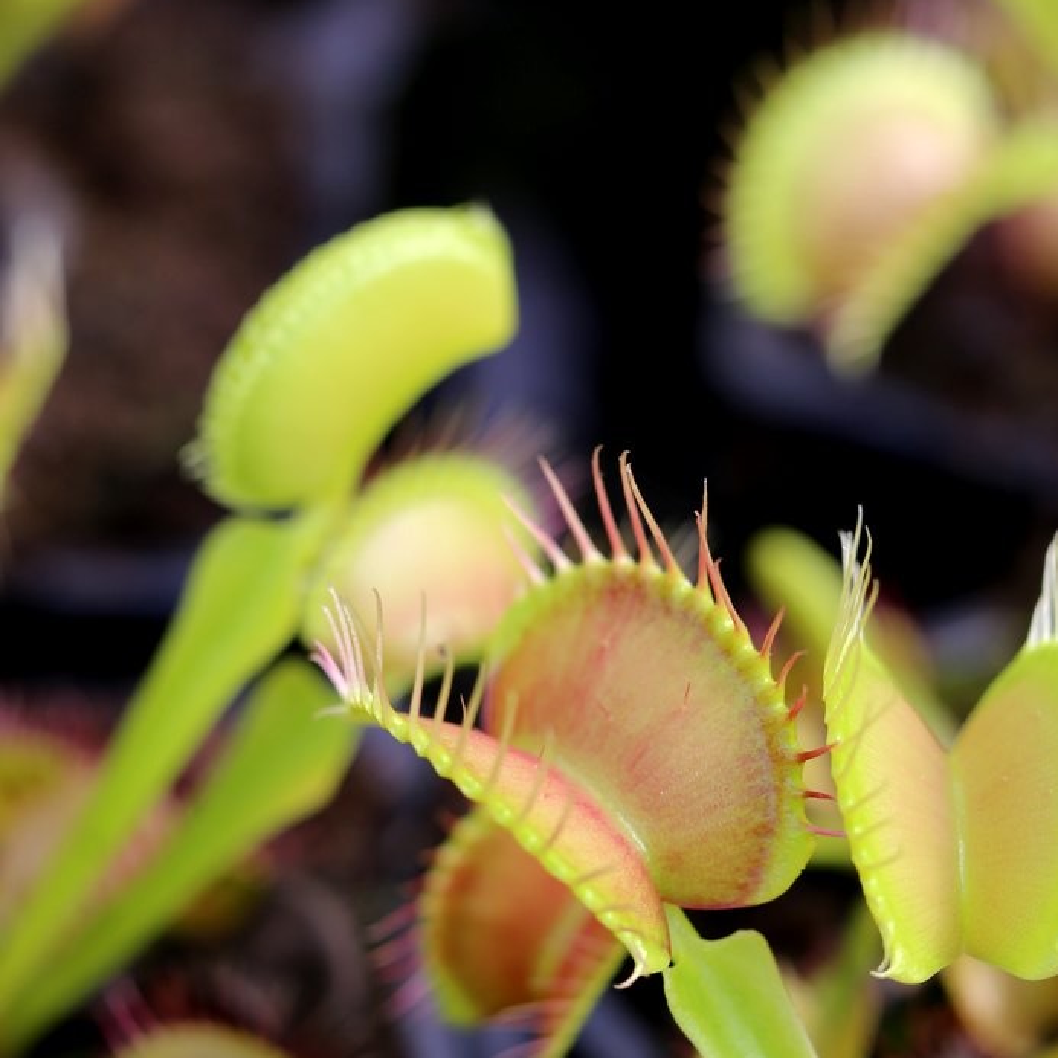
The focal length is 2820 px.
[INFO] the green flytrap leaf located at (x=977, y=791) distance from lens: 16 centimetres.
